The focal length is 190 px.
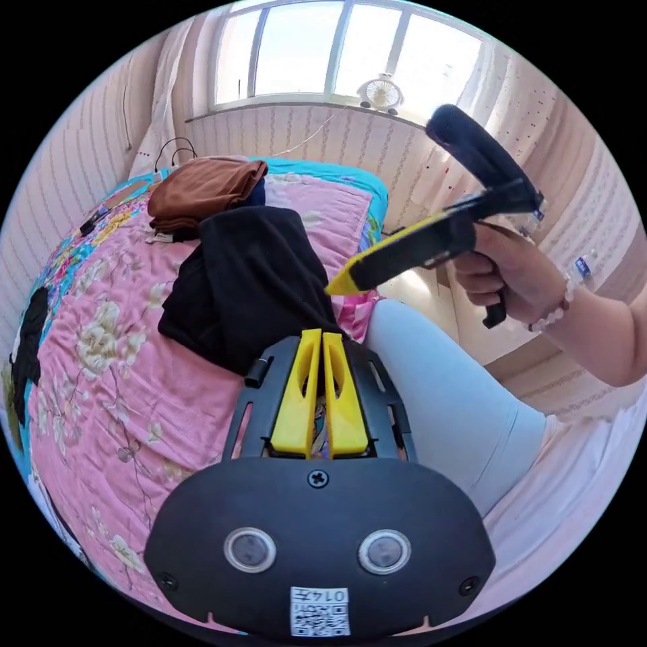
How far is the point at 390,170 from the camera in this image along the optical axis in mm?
985

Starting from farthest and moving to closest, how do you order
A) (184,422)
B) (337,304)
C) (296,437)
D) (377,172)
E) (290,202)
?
(377,172) > (290,202) > (337,304) > (184,422) > (296,437)

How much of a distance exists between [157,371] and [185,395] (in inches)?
2.41

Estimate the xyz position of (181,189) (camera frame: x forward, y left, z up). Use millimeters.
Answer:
(315, 364, 356)

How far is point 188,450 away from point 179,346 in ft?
0.457

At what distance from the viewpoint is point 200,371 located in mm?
216

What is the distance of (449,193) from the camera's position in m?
0.858

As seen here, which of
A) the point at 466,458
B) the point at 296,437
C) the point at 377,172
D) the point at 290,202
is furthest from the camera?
the point at 377,172

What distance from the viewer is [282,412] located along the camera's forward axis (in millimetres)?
71

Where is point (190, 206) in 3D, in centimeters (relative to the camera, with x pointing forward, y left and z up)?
(29.7, 29.3, 26.9)

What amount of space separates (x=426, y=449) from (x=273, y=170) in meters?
0.950

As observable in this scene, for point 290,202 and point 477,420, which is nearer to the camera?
point 477,420

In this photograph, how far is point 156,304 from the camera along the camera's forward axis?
0.812 feet

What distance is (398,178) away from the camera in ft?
3.338

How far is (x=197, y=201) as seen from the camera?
0.299m

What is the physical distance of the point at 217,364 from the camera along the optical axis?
0.223 meters

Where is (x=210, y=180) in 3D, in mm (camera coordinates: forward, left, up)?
(335, 288, 375)

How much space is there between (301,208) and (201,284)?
1.142 feet

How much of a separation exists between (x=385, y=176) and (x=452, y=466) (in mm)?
1541

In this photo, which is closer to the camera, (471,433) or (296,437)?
(296,437)

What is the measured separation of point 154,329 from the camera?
0.728 feet

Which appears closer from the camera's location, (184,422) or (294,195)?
(184,422)

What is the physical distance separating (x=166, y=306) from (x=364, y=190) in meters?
0.685
